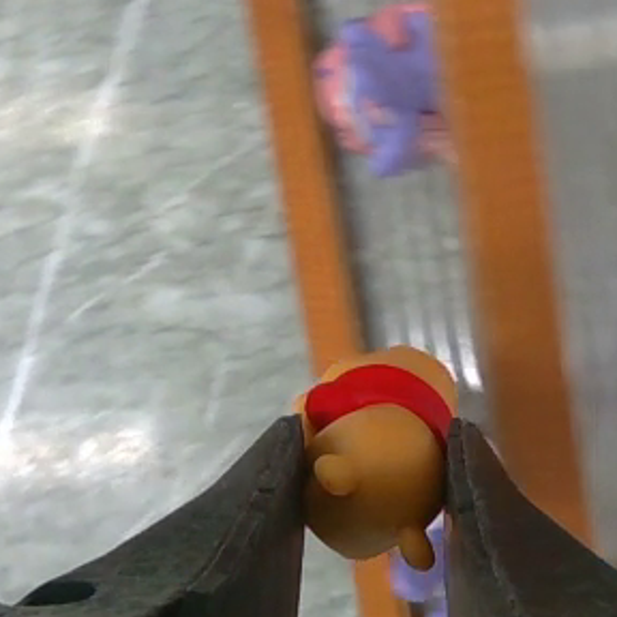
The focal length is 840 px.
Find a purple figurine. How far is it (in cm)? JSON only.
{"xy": [378, 84], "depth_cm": 28.9}
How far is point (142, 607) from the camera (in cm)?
6.8
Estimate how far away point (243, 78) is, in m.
0.329
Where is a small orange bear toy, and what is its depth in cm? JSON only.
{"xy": [378, 412], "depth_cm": 14.4}
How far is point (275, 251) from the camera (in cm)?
34.1
